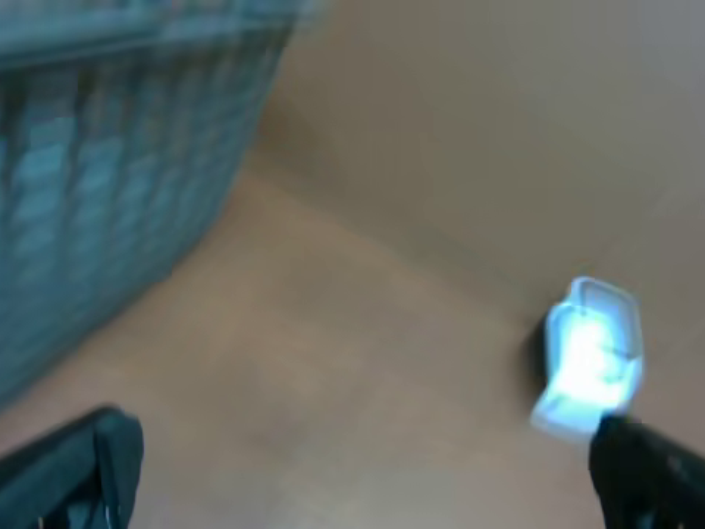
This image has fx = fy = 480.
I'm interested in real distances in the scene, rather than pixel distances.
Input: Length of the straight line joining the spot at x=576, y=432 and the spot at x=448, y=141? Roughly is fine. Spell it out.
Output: thirty-eight centimetres
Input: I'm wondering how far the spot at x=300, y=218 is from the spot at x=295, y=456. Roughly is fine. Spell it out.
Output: thirty-five centimetres
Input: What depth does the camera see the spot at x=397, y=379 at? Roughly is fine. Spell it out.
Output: forty-nine centimetres
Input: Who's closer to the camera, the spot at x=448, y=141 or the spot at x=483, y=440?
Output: the spot at x=483, y=440
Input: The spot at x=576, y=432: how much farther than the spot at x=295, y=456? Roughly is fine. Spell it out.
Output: fourteen centimetres
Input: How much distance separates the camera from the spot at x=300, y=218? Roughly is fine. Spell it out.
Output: sixty-six centimetres
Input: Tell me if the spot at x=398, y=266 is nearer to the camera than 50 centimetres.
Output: no
